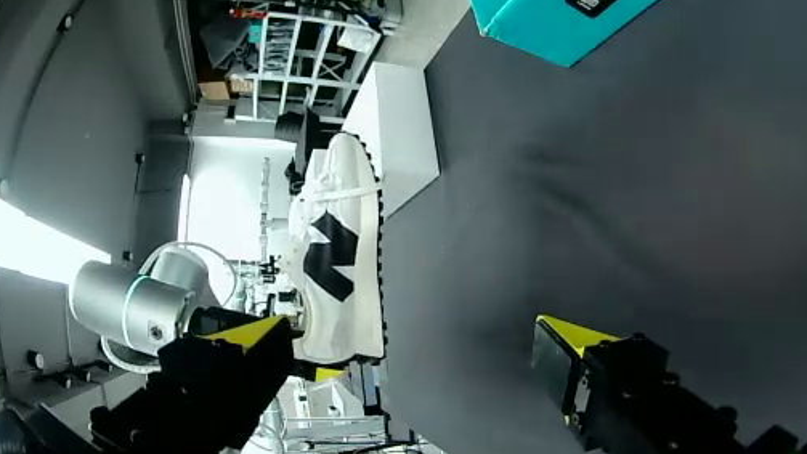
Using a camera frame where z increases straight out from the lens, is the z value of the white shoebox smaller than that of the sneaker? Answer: no
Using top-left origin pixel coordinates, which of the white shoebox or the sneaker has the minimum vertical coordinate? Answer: the white shoebox
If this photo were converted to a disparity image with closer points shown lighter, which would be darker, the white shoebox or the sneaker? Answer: the white shoebox
